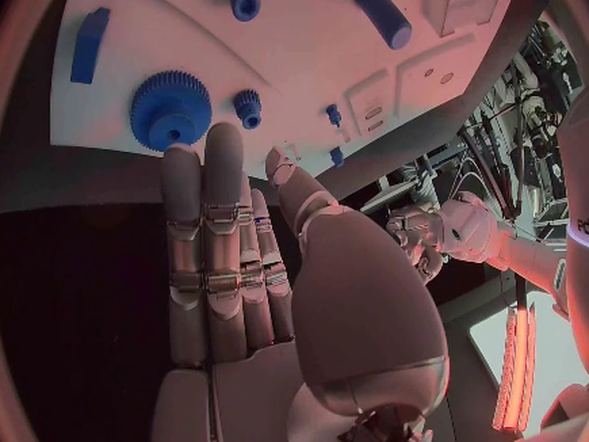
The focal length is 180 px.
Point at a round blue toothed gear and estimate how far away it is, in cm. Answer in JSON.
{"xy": [248, 102], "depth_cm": 12.5}
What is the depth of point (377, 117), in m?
0.225
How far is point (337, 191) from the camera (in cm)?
58.3
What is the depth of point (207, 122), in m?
0.116
